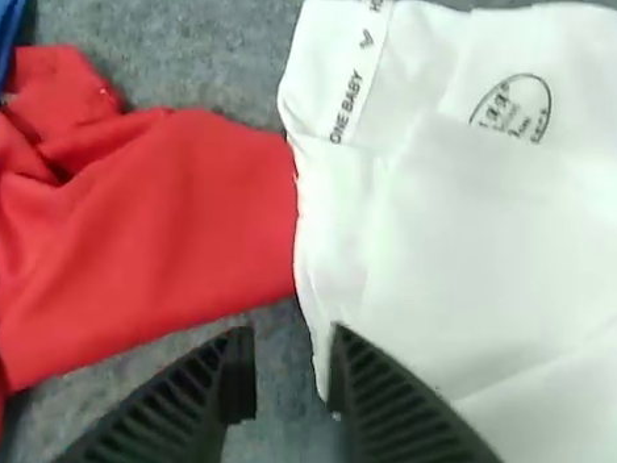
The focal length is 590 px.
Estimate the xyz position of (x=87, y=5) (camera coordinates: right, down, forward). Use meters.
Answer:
(-0.078, -0.080, 0.209)

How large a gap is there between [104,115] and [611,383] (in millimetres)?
166

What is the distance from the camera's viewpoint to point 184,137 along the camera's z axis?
0.560ft

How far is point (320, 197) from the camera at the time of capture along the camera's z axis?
16.9 centimetres

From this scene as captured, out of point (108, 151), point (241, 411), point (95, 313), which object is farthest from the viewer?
point (108, 151)

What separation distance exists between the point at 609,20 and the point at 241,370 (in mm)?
152

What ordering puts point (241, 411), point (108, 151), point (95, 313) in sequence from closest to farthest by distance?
point (241, 411)
point (95, 313)
point (108, 151)

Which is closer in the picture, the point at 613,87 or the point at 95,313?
the point at 95,313

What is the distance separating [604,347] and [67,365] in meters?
0.15

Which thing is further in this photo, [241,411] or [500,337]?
[500,337]

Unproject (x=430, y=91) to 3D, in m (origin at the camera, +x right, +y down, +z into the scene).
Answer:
(0.036, -0.041, 0.178)

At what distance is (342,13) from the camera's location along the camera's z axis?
176 mm

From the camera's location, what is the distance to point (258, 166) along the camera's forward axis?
177 mm

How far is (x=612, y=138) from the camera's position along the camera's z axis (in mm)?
179

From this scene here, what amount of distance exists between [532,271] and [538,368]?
0.03 m

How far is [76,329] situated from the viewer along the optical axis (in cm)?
15.8

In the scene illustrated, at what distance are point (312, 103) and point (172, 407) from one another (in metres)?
0.10

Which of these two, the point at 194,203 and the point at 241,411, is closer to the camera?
the point at 241,411

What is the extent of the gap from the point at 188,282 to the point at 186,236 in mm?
13

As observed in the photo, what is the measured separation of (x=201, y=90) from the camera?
20.2cm

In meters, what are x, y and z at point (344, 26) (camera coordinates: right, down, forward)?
(0.010, -0.060, 0.176)

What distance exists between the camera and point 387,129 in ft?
0.57

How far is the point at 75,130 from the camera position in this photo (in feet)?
0.59
